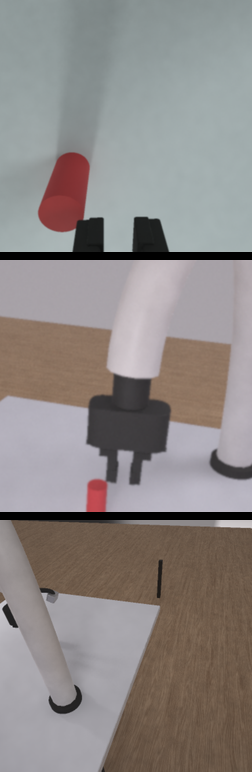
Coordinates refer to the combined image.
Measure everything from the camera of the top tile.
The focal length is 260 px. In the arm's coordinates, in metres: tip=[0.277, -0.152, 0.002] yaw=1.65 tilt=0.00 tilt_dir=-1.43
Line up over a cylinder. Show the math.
Cylinder: pixel (65, 193)
Where the gripper would land: (114, 170)
Error right in the image ≈ -0.033 m
Error up in the image ≈ 0.017 m, after correcting for the viewing angle (in raw pixels, the point is below the landing spot)
Image right, in the arm's axes = (cos(yaw), sin(yaw)) = (cos(1.65), sin(1.65)) = (-0.079, 0.997)
Image up, in the arm's axes = (-sin(yaw), cos(yaw)) = (-0.997, -0.079)
Move = error right × image right + error up × image up = -0.033 × (-0.079, 0.997) + 0.017 × (-0.997, -0.079) = (-0.014, -0.034) m
Goal = tip + move = (0.277, -0.152) + (-0.014, -0.034) = (0.263, -0.186) m
Length of the move = √((-0.014)² + (-0.034)²) = 0.037 m
Lined up before the move (within 0.02 m)? 0.037 ≥ 0.02, so no
